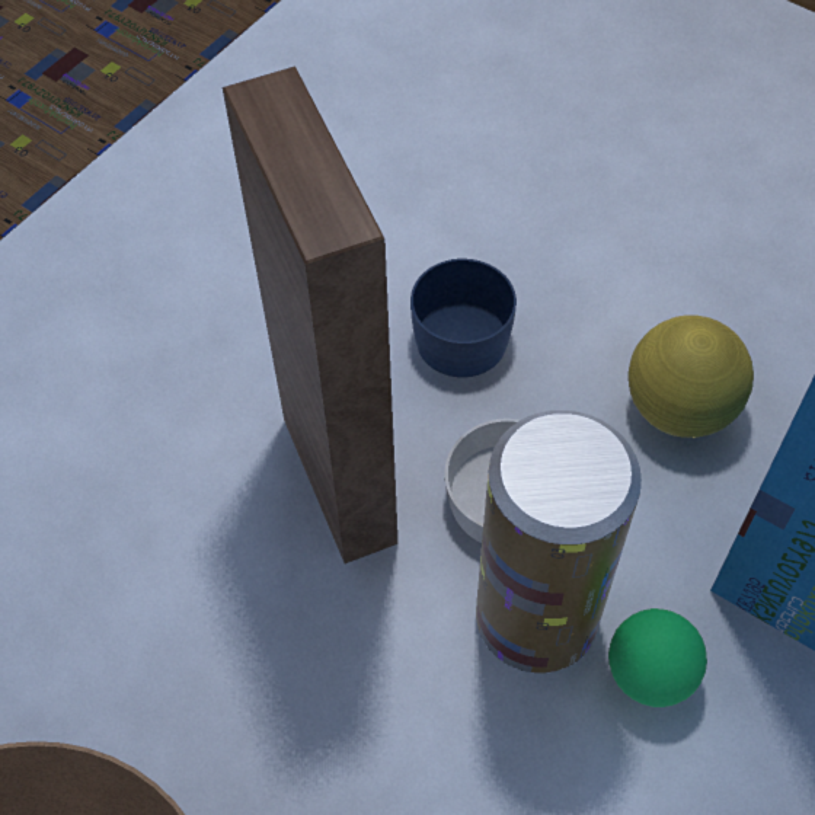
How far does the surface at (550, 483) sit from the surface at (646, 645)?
10.8 cm
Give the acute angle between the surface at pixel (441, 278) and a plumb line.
3°
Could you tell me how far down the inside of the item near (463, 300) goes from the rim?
3.1 cm
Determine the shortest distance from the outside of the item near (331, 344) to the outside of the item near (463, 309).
4.7 cm
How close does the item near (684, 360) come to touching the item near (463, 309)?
5.8 cm
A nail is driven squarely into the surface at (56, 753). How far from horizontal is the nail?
4°
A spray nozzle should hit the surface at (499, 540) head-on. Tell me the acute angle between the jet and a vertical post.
90°
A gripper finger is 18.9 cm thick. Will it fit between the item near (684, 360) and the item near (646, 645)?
no
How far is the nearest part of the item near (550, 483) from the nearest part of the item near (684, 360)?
7.6 cm
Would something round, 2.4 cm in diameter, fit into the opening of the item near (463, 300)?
yes
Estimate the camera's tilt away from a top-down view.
32°
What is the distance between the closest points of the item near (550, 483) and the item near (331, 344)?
4.4 cm
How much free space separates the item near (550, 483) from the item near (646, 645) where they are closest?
0.7 cm
